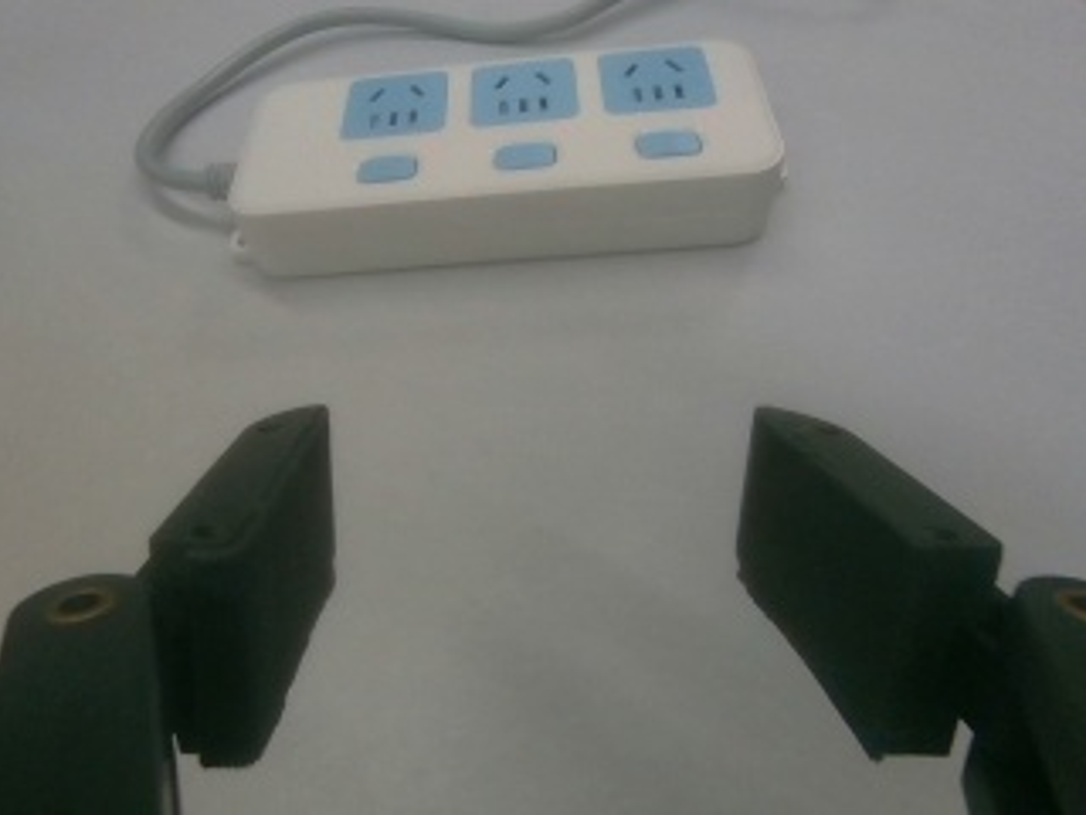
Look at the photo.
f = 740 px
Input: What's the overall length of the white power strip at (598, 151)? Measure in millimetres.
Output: Best guess, 163 mm.
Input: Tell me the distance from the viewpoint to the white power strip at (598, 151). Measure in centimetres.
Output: It's 21.8 cm away.
